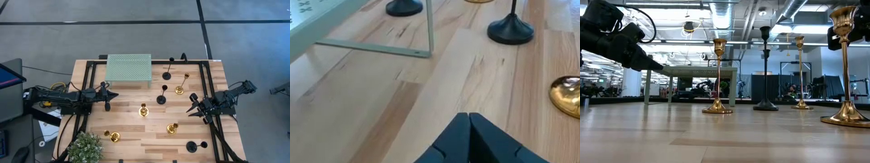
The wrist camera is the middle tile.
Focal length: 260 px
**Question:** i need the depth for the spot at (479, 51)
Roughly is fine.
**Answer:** 38 cm or so.

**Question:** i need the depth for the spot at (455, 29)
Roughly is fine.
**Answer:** 43 cm or so.

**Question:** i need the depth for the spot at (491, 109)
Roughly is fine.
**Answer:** 28 cm or so.

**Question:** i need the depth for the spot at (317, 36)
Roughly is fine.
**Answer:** 15 cm or so.

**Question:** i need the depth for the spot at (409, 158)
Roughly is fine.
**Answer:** 24 cm or so.

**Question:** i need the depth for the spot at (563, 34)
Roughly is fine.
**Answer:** 40 cm or so.

